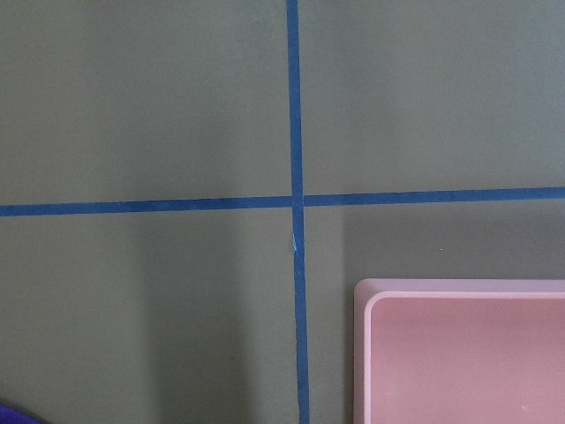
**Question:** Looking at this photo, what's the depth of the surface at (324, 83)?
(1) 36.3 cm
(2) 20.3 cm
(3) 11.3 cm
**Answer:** 1

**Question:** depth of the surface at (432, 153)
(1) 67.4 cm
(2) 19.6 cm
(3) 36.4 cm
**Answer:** 3

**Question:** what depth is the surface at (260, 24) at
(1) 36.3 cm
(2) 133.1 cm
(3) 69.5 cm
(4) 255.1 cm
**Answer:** 1

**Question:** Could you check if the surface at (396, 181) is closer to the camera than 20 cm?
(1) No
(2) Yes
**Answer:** 1

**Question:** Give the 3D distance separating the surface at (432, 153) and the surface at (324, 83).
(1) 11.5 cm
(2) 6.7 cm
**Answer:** 1

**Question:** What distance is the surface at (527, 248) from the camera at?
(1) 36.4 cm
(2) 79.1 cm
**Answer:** 1

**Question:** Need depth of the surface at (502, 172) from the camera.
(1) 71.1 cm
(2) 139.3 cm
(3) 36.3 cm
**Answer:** 3

